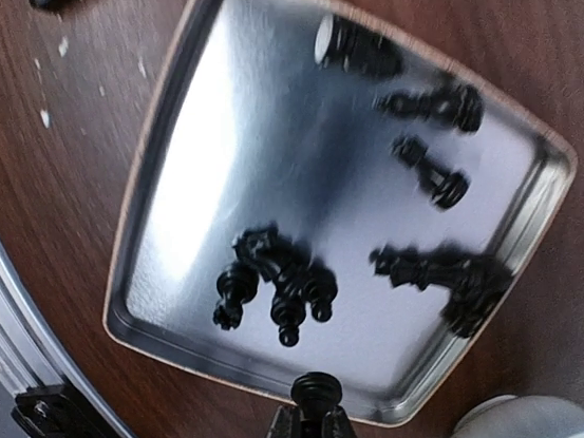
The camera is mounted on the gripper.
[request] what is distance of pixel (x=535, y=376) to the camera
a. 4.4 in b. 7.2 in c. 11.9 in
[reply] b.
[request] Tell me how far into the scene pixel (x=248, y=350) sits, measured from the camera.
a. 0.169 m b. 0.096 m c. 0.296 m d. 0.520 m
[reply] a.
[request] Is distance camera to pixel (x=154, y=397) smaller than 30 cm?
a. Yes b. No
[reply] a.
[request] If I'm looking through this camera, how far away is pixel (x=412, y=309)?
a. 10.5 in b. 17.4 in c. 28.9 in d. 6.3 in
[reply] d.
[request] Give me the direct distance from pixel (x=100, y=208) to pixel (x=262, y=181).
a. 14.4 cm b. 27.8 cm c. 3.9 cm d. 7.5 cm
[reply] d.
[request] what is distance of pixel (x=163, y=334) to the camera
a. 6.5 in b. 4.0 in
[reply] a.
